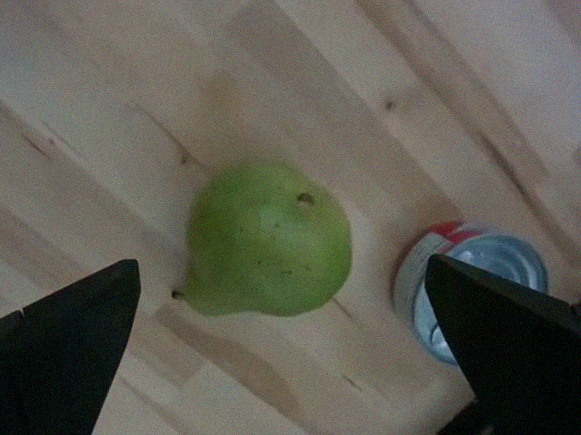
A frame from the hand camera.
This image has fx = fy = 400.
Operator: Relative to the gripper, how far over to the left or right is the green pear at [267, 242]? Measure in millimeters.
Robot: 5 millimeters left
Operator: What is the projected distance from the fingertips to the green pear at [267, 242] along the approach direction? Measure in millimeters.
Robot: about 60 millimeters
